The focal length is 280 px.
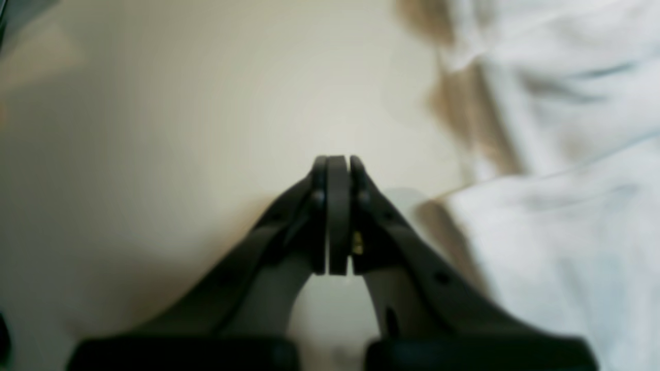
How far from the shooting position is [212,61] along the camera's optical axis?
0.20 m

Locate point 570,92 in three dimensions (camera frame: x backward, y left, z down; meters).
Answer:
(-0.132, -0.112, -0.046)

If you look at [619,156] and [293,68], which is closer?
[619,156]

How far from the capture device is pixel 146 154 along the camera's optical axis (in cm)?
22.5

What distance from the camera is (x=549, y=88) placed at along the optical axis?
13.5 centimetres

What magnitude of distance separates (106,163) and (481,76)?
29.5 centimetres

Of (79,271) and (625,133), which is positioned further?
(79,271)

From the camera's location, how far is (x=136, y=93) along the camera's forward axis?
0.759 ft

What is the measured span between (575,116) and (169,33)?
0.28 meters

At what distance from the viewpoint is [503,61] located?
142 millimetres

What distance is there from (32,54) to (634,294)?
533 mm

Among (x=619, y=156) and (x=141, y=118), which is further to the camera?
(x=141, y=118)

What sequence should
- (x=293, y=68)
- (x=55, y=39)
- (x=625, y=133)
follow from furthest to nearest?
(x=55, y=39), (x=293, y=68), (x=625, y=133)

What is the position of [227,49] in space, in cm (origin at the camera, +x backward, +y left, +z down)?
(-20.0, 7.8, -9.9)

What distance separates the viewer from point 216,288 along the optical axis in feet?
0.20

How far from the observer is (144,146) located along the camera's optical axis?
226 millimetres

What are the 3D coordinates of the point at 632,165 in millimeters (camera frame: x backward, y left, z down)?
(-127, -137, -11)

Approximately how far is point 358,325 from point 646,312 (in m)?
0.13

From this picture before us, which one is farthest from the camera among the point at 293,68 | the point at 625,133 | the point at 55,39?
the point at 55,39

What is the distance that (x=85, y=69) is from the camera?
260 millimetres

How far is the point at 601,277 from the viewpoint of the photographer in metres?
0.13

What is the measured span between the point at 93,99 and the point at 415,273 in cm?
32.2

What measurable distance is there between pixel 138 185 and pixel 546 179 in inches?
10.93
